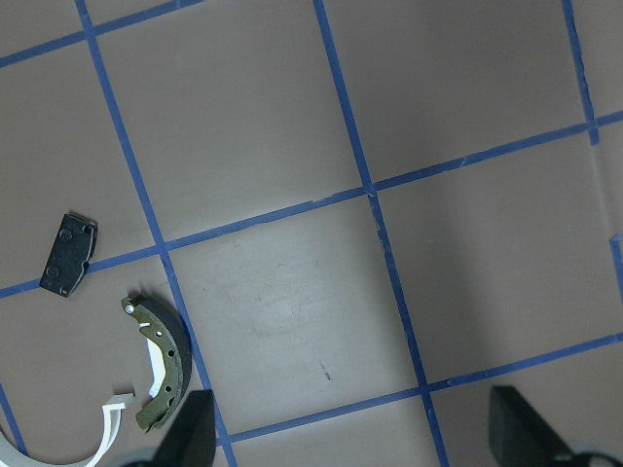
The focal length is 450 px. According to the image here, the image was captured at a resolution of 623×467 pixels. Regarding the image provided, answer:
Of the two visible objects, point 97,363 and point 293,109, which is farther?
point 97,363

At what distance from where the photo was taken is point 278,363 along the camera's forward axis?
518 mm

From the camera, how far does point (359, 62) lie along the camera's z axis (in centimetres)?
47.3

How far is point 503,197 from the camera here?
0.487 m

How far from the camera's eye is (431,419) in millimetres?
523

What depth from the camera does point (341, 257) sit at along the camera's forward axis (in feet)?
1.642

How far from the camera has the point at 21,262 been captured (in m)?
0.510

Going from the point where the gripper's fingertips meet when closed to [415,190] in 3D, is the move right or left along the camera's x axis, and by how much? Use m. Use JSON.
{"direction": "right", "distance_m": 0.097}

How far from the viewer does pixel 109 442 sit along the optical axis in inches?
20.75

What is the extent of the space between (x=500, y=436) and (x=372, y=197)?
0.369 metres

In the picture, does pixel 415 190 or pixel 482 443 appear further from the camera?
pixel 482 443

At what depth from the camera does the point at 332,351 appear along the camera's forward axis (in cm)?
51.5

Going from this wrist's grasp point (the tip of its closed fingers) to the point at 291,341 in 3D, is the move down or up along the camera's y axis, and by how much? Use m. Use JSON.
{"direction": "down", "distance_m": 0.064}

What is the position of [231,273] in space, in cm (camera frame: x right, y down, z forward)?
(-9.3, 4.3, 50.6)

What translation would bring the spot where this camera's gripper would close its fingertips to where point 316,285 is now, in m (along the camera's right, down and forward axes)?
(-0.009, -0.001, 0.345)

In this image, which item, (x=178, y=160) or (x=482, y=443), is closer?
(x=178, y=160)

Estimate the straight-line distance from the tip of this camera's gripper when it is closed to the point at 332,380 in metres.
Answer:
0.376

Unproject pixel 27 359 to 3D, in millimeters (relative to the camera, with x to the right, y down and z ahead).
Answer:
(-334, 145, 525)

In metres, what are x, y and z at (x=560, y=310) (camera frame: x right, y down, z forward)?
(0.274, 0.084, 0.503)

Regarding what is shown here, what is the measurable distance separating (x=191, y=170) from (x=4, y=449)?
15.79 inches

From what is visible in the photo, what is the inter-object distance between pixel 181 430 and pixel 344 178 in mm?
393

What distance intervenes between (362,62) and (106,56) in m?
0.271

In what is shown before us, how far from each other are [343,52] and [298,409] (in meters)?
0.400

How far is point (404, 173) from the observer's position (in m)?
0.487

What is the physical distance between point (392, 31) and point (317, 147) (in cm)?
14.1
